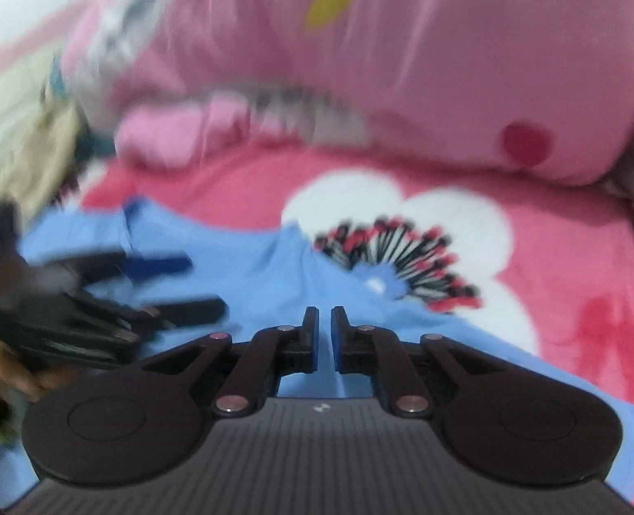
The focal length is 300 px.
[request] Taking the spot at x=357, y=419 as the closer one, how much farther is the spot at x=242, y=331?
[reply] approximately 13.1 cm
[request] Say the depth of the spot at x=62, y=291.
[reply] approximately 12.8 cm
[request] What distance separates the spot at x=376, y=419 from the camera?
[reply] approximately 5.4 cm
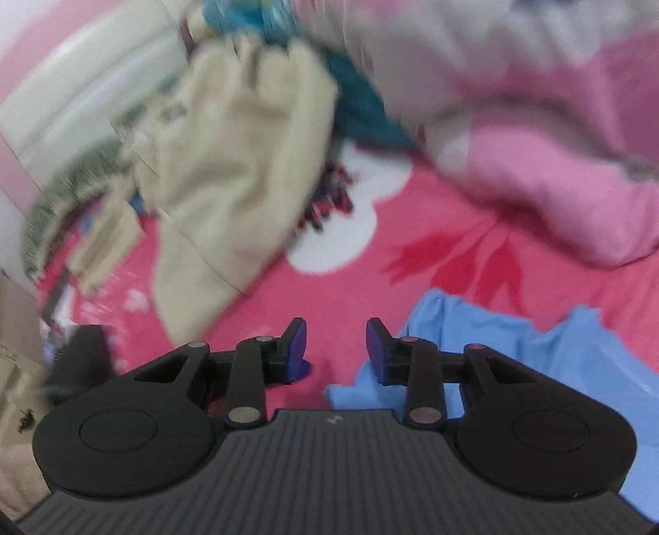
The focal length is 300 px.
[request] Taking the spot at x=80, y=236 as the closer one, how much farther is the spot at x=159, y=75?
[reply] approximately 29.5 cm
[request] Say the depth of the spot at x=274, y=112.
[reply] approximately 32.4 cm
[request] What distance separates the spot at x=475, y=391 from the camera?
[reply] approximately 6.5 cm
